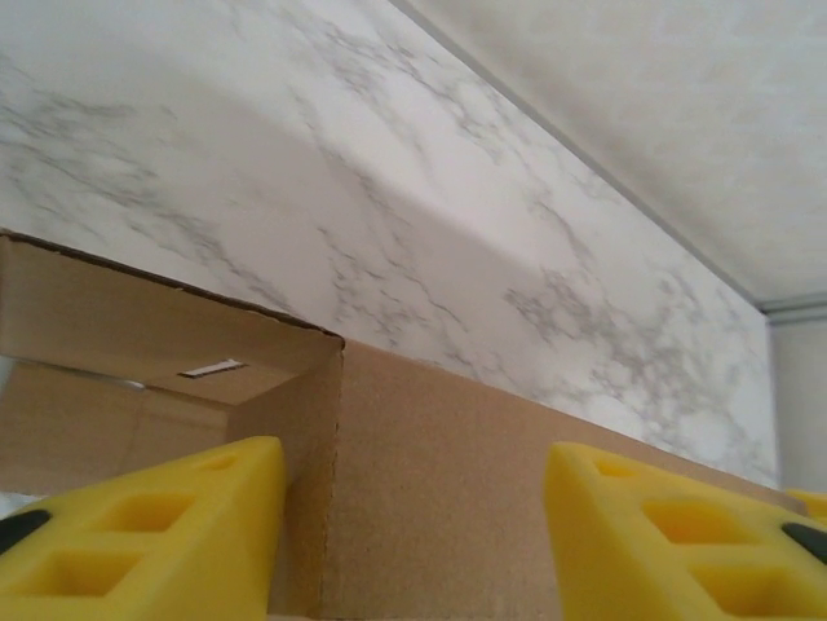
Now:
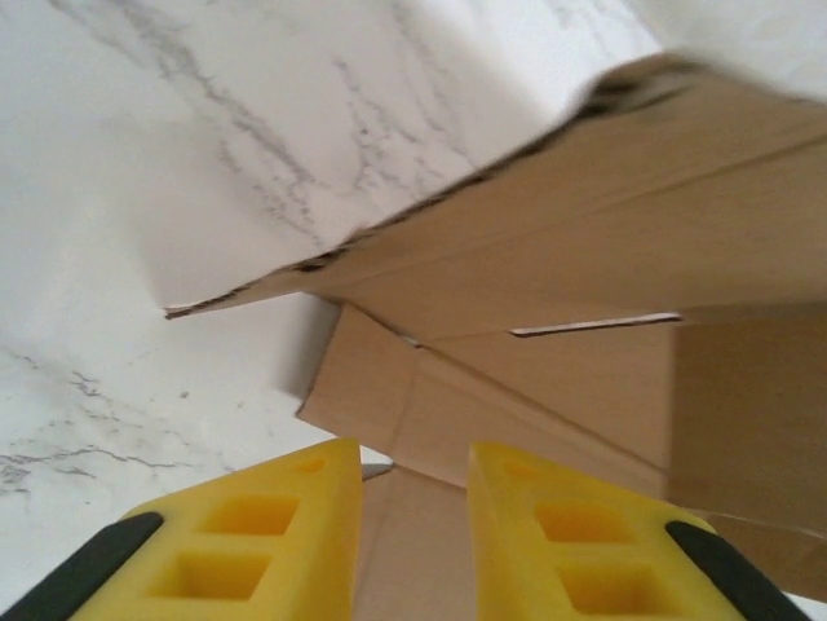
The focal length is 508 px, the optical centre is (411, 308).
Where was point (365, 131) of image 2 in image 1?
[341, 277]
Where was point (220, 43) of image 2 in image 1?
[238, 231]
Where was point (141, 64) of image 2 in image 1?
[187, 256]
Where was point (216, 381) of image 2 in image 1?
hidden
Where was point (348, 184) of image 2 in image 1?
[329, 319]
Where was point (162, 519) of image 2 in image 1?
on the gripper
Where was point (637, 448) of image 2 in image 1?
hidden
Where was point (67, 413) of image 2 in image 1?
hidden
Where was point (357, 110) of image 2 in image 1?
[335, 262]
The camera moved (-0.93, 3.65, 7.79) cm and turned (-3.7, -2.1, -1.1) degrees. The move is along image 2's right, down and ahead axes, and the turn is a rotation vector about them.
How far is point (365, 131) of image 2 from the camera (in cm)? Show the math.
Same point in image 1: (341, 277)
Lens distortion: small
Without the rotation = (341, 277) rotated by (3.7, 2.1, 1.1) degrees = (360, 243)
Parallax in y = 243 - 131 = 112 px
Pixels from centre = 243 - 308 = -65 px
Depth = (focal length · move down - pixels from centre · move ahead) / parallax = (508 · 3.65 - (-65) · 7.79) / 112 = (1854.2 - (-506.35)) / 112 = 2360.55 / 112 = 21.1 cm
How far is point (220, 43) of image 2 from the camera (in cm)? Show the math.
Same point in image 1: (238, 231)
Lens distortion: small
Without the rotation = (238, 231) rotated by (3.7, 2.1, 1.1) degrees = (258, 195)
Parallax in y = 195 - 43 = 152 px
Pixels from centre = 195 - 308 = -113 px
Depth = (focal length · move down - pixels from centre · move ahead) / parallax = (508 · 3.65 - (-113) · 7.79) / 152 = (1854.2 - (-880.27)) / 152 = 2734.47 / 152 = 18.0 cm
